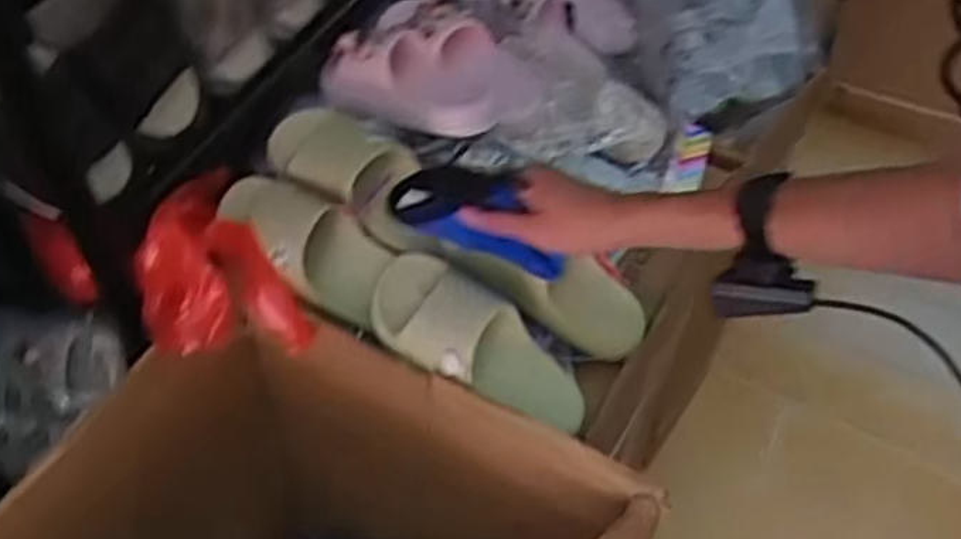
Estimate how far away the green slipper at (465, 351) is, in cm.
85.7
